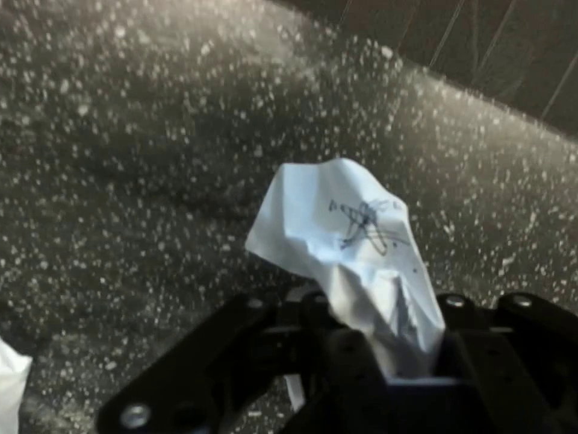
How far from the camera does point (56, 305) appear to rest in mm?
191

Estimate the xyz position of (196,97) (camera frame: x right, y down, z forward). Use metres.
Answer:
(-0.036, -0.046, 0.169)

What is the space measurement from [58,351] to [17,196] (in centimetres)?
7.4

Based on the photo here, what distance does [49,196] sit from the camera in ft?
0.577

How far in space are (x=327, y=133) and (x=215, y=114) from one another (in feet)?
0.148

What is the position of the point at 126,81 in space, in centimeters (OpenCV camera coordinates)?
(-6.2, -5.1, 16.5)

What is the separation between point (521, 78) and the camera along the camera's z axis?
102.7cm

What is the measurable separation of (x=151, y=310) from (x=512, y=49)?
1071mm

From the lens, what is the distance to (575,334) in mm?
109

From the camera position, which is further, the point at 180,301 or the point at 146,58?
the point at 180,301

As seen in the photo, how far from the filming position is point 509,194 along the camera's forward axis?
19.4 centimetres

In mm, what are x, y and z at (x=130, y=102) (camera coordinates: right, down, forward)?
(-61, -44, 167)

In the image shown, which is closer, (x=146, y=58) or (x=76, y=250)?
(x=146, y=58)

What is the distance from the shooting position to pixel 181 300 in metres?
0.195

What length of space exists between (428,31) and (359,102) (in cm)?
92.9

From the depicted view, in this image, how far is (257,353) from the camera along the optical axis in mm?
117

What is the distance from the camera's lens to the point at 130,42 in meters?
0.161

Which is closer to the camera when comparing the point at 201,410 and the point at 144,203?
the point at 201,410

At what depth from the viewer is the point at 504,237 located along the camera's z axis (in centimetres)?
20.0

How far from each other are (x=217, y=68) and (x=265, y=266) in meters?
0.085

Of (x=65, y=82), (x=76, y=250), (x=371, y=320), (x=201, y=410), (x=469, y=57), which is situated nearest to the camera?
(x=201, y=410)

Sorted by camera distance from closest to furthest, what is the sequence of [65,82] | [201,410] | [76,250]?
[201,410] → [65,82] → [76,250]

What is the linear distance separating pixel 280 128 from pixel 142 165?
57 mm
